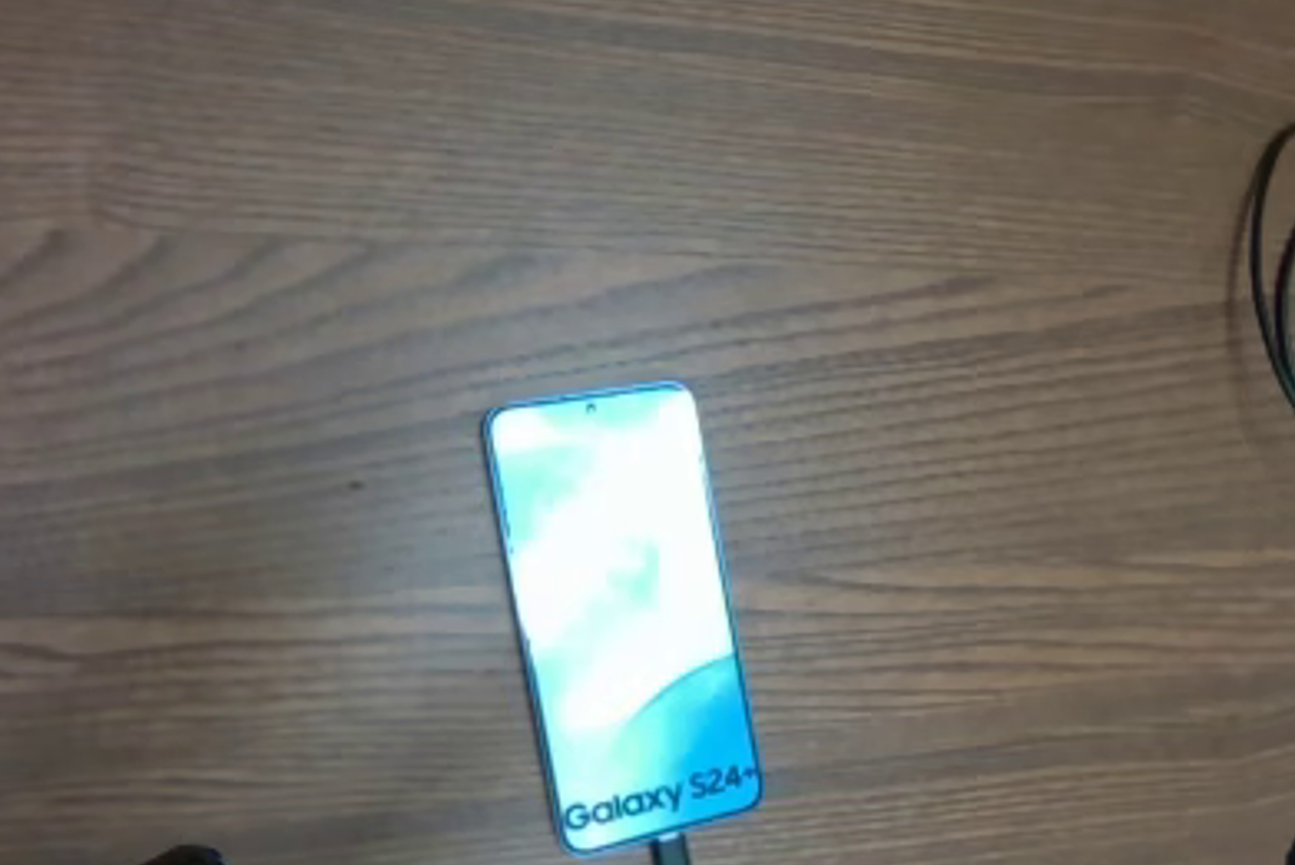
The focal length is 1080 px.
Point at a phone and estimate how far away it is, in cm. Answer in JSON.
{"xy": [601, 455], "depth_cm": 38.0}
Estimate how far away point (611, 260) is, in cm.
39.7
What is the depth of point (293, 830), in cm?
34.7
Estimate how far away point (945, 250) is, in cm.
44.5
